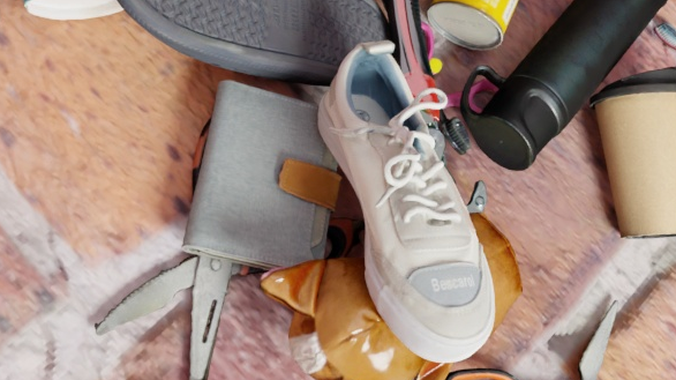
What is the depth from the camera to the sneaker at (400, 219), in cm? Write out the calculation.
Edges: (361, 42), (449, 362)
True size across the line of sight ≈ 22.6 cm
Apparent size = √((449 − 361)² + (362 − 42)²) = 332 px
Focal length ≈ 1060 px
Depth = focal length × true size ÷ apparent size = 1060 × 22.6 ÷ 332 = 72.2 cm
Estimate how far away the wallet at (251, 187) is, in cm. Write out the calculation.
Edges: (286, 97), (249, 266)
True size across the line of sight ≈ 12.8 cm
Apparent size = √((286 − 249)² + (266 − 97)²) = 173 px
Depth = focal length × true size ÷ apparent size = 1060 × 12.8 ÷ 173 = 78.4 cm
